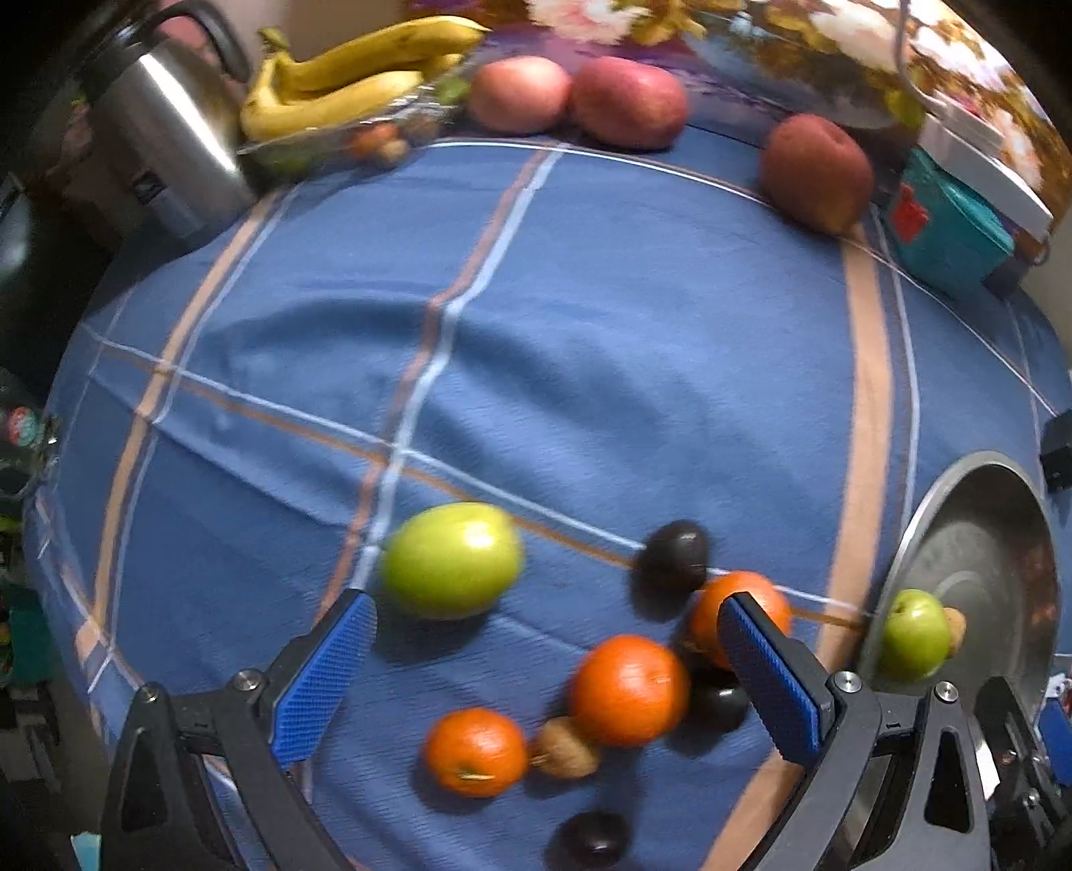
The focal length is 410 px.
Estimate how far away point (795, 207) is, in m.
0.174
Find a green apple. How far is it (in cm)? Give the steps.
Location: (455, 557)
Edge pixels: (438, 506), (466, 616)
Size in the image = sqrt((466 - 438)^2 + (616 - 506)^2) = 114 px
True size: about 3.8 cm
Depth = focal length * true size / size in the image = 410 * 3.8 / 114 = 13.7 cm
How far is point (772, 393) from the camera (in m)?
0.159
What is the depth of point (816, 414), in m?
0.155
